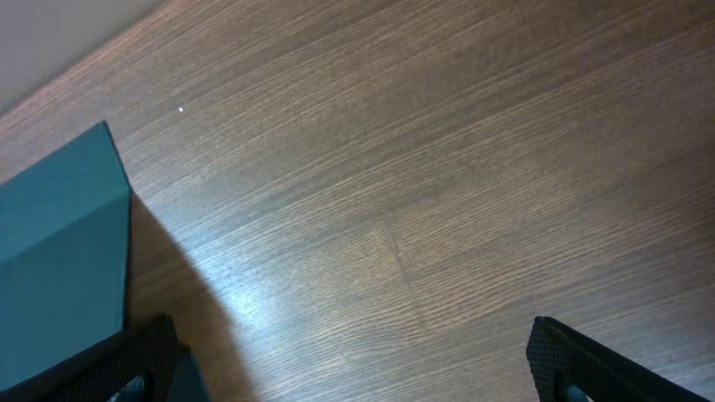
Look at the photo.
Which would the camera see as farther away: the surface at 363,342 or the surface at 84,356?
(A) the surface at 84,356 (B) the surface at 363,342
(B)
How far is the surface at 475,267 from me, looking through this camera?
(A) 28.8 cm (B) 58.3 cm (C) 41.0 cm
(A)
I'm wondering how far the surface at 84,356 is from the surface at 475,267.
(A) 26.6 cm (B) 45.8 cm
(A)
